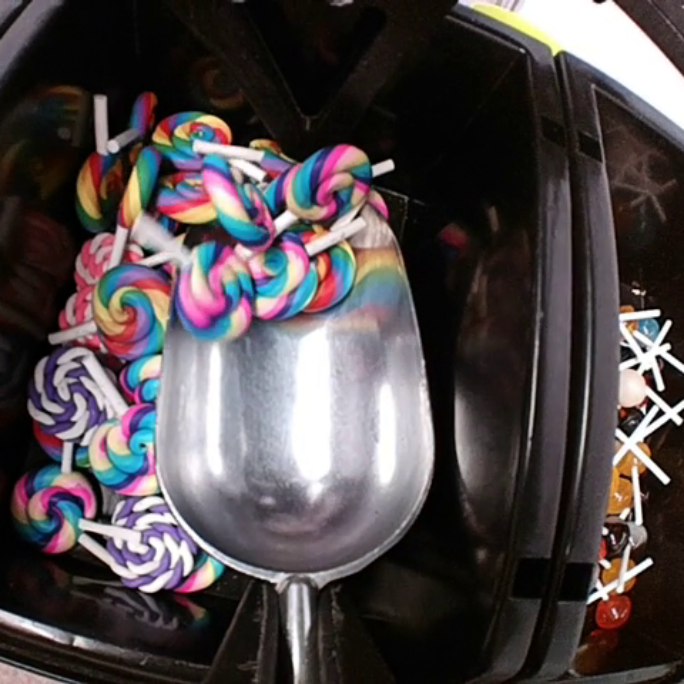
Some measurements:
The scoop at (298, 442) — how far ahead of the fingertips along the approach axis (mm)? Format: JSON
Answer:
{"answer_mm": 20}
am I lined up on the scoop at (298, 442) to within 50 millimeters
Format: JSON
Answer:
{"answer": true}
